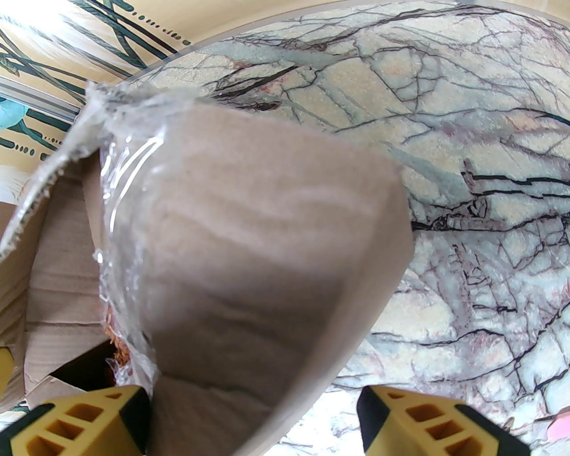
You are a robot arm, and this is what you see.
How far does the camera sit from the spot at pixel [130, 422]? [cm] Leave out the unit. 6.9
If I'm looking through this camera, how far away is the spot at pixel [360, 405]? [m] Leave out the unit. 0.086
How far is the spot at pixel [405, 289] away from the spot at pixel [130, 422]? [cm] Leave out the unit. 17.8
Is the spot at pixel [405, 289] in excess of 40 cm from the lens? no
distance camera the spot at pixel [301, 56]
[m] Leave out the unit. 0.252
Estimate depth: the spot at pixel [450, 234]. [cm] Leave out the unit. 16.8
